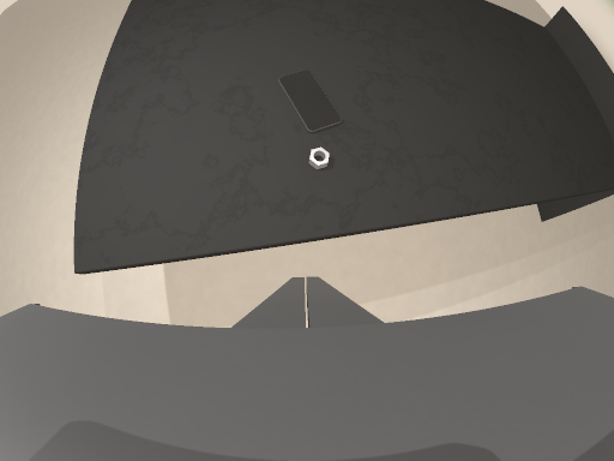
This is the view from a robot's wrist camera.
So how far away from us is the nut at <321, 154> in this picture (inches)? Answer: 18.9 inches
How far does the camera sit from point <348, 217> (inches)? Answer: 18.4 inches
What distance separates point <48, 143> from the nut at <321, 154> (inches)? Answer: 68.3 inches
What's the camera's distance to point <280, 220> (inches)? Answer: 17.9 inches
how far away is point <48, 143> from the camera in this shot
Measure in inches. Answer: 43.4 inches
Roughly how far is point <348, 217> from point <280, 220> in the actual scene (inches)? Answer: 4.5 inches
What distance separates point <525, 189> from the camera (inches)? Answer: 20.7 inches
